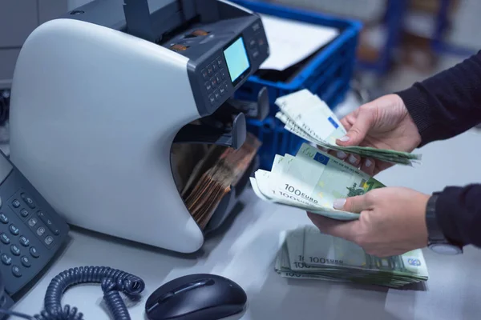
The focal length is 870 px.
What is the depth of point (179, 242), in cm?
89.3
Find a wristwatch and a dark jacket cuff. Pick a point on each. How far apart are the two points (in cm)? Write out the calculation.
Wristwatch: pixel (437, 232), depth ≈ 79.6 cm
Dark jacket cuff: pixel (419, 113), depth ≈ 99.6 cm
Gap across the image ≈ 12.3 cm
Depth gap = 99.6 − 79.6 = 20.0 cm
Straight-line distance = √(gap across the image² + depth gap²) = √(12.3² + 20.0²) = 23.5 cm
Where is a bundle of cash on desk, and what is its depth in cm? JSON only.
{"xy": [344, 261], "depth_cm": 89.7}
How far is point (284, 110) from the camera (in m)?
0.951
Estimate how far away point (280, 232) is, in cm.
95.8
